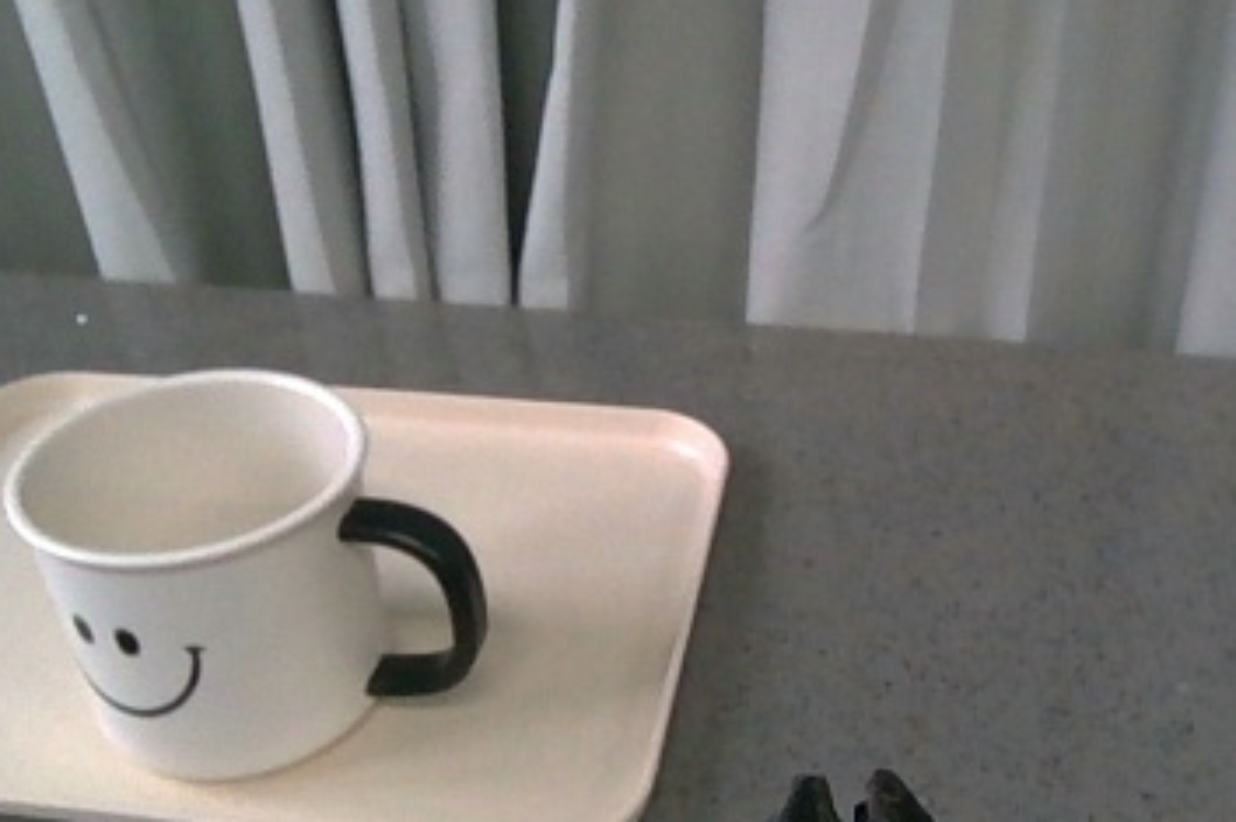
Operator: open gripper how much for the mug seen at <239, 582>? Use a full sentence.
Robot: In reality, the mug seen at <239, 582> is 0.089 m wide.
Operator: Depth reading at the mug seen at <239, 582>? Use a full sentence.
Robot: From the viewpoint of this photo, the mug seen at <239, 582> is 0.357 m away.
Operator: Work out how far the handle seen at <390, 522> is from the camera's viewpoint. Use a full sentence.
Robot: Measured from the camera, the handle seen at <390, 522> is 0.380 m away.
